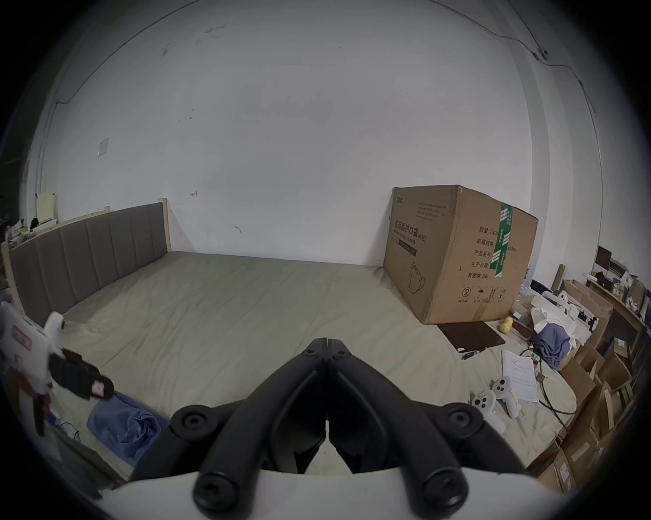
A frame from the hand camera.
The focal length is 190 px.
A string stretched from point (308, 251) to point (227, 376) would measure 89 centimetres.
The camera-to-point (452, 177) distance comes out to 102 centimetres.
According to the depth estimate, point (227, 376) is 36 centimetres from the camera.
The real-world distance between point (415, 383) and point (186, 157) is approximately 162 centimetres.
